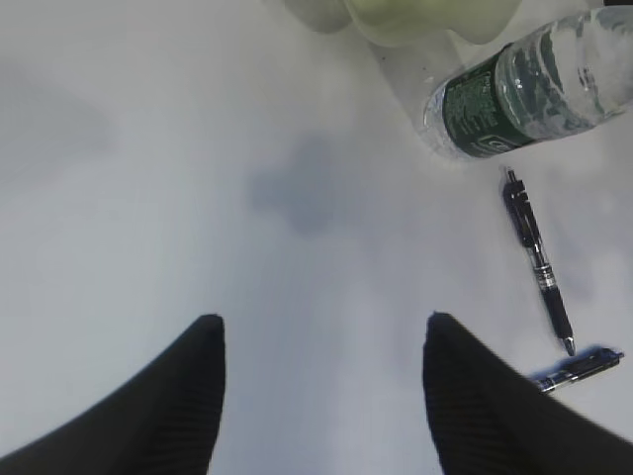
Prompt: Operator check: the pen at column 515, row 197 left or right of TCP?
Response: Right

Prompt: The pen at column 515, row 197 — how far ahead of the fingertips along the approach axis? In centimetres, please.
Response: About 24.3 cm

Prompt: Compared with the jaws, is the bottle at column 559, row 81 on the left or the right?
Response: Right

